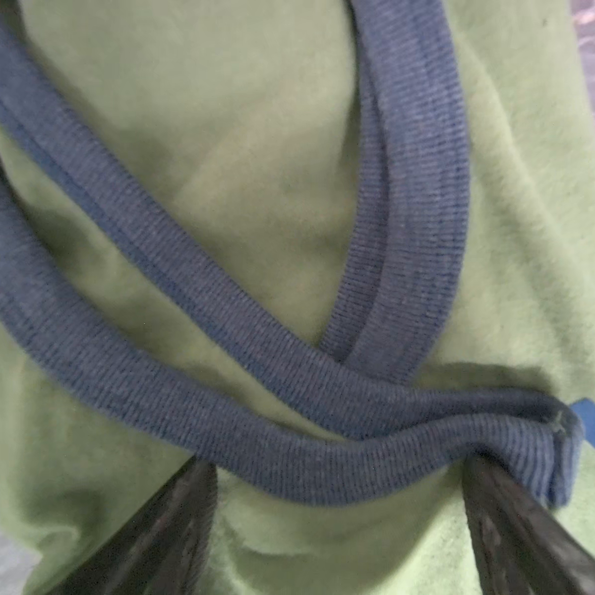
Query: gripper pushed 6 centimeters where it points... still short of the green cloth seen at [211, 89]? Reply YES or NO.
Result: NO
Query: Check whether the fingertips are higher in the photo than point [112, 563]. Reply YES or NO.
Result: YES.
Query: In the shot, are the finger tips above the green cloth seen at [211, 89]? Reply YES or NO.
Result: NO.
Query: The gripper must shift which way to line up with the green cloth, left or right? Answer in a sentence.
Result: Horizontally, the green cloth is offset from the gripper to the left.
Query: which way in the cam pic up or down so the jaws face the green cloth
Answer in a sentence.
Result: To aim directly at the green cloth, the end effector must shift, in its own camera frame, up.
